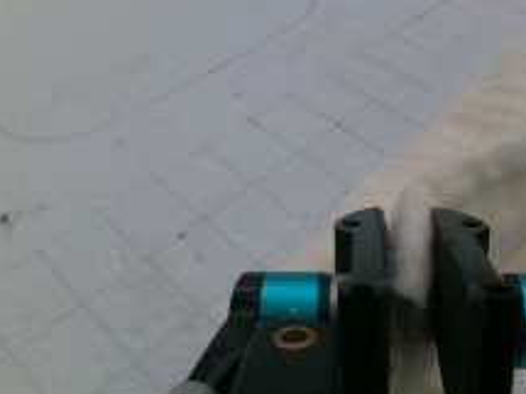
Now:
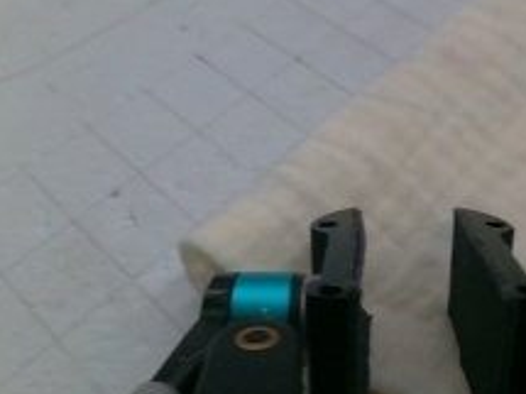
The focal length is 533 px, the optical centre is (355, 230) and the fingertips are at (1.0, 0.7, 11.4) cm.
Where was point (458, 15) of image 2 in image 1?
[473, 87]
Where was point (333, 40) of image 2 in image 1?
[368, 109]
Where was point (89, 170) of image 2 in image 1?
[158, 215]
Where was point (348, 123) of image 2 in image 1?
[384, 176]
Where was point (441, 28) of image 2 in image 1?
[463, 101]
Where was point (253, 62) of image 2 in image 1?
[299, 126]
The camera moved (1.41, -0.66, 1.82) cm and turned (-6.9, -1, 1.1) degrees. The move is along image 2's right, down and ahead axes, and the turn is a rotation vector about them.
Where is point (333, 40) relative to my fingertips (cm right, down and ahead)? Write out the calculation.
In image 1: (368, 109)
Lens distortion: small
With the camera's turn undone = (368, 109) rotated by (6.9, 1, -1.1) degrees = (375, 39)
Disparity in x = 375 - 333 = 42 px
Pixels from centre = 375 - 355 = 20 px
Depth = (focal length * move right - pixels from centre * move ahead) / disparity = (533 * 1.41 - 20 * 1.82) / 42 = (751.53 - 36.4) / 42 = 715.13 / 42 = 17.0 cm
Right of the camera = (x - centre x) * depth / focal length = (333 - 355) * 17.0 / 533 = -0.7 cm
Down from the camera = (y - centre y) * depth / focal length = (40 - 230) * 17.0 / 533 = -6.1 cm
From the fingertips = (right, down, depth) - fingertips = (-0.7, -6.1, 17.0) - (1.0, 0.7, 11.4) = (-1.7, -6.8, 5.6) cm
Between the fingers? no
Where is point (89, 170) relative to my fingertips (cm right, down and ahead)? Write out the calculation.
In image 1: (158, 215)
Lens distortion: small
With the camera's turn undone = (158, 215) rotated by (6.9, 1, -1.1) degrees = (166, 154)
Disparity in x = 166 - 89 = 77 px
Pixels from centre = 166 - 355 = -189 px
Depth = (focal length * move right - pixels from centre * move ahead) / disparity = (533 * 1.41 - (-189) * 1.82) / 77 = (751.53 - (-343.98)) / 77 = 1095.51 / 77 = 14.2 cm
Right of the camera = (x - centre x) * depth / focal length = (89 - 355) * 14.2 / 533 = -7.1 cm
Down from the camera = (y - centre y) * depth / focal length = (170 - 230) * 14.2 / 533 = -1.6 cm
From the fingertips = (right, down, depth) - fingertips = (-7.1, -1.6, 14.2) - (1.0, 0.7, 11.4) = (-8.1, -2.3, 2.8) cm
Between the fingers? no
